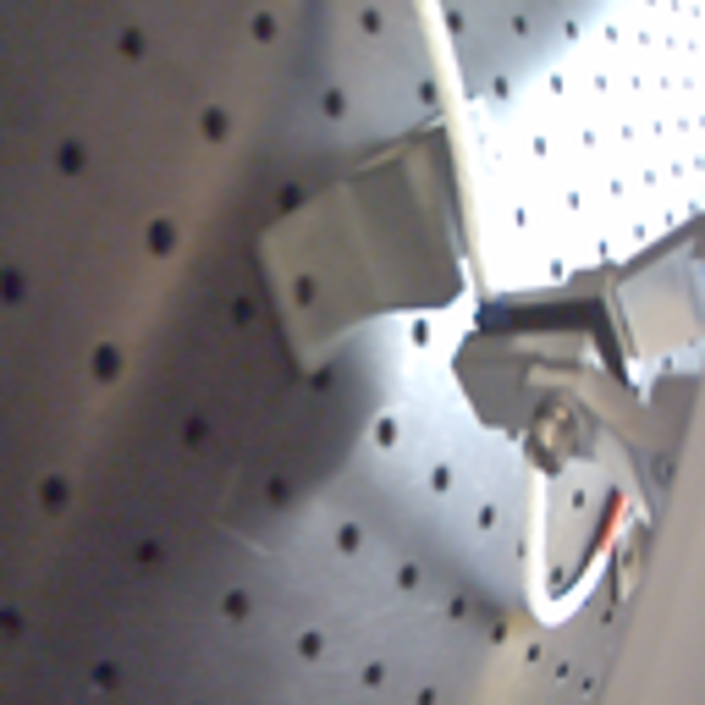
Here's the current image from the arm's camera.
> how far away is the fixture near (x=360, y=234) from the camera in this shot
0.149 m
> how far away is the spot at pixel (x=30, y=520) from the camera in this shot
0.109 m
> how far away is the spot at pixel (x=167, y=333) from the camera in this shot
0.126 m
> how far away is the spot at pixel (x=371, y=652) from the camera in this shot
0.161 m
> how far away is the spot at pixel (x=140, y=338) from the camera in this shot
0.123 m
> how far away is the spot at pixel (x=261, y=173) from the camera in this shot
0.138 m
